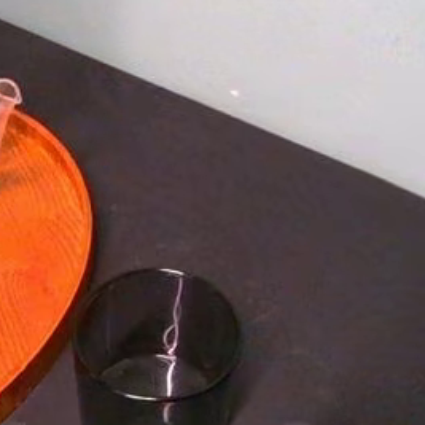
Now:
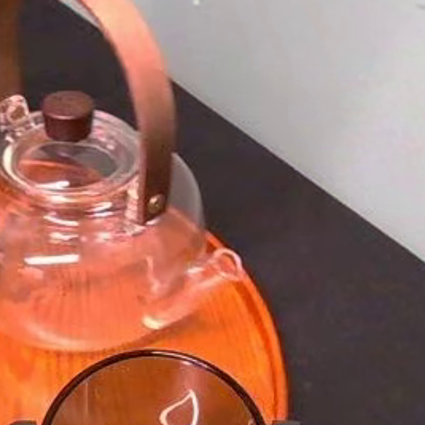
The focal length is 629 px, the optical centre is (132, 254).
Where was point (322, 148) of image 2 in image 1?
[107, 31]
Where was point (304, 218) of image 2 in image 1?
[101, 91]
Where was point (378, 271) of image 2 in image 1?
[166, 118]
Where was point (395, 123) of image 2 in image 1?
out of view
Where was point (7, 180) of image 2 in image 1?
out of view
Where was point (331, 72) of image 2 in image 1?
out of view
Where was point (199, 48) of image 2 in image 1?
out of view
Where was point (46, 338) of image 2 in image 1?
out of view
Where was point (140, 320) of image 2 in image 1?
out of view
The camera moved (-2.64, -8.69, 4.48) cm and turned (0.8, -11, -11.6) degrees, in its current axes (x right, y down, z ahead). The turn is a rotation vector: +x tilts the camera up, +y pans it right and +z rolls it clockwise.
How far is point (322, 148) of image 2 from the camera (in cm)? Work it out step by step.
In image 1: (107, 31)
Lens distortion: small
With the camera's turn undone = (107, 31) rotated by (-0.8, 11, 11.6) degrees = (273, 49)
Disparity in y = 49 - 148 = -99 px
Pixels from centre = 49 - 254 = -205 px
Depth = (focal length * move down - pixels from centre * move ahead) / disparity = (629 * (-8.69) - (-205) * 4.48) / (-99) = (-5466.01 - (-918.4)) / (-99) = -4547.61 / (-99) = 45.9 cm
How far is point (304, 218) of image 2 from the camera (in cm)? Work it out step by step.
In image 1: (101, 91)
Lens distortion: small
With the camera's turn undone = (101, 91) rotated by (-0.8, 11, 11.6) degrees = (255, 107)
Disparity in y = 107 - 218 = -111 px
Pixels from centre = 107 - 254 = -147 px
Depth = (focal length * move down - pixels from centre * move ahead) / disparity = (629 * (-8.69) - (-147) * 4.48) / (-111) = (-5466.01 - (-658.56)) / (-111) = -4807.45 / (-111) = 43.3 cm
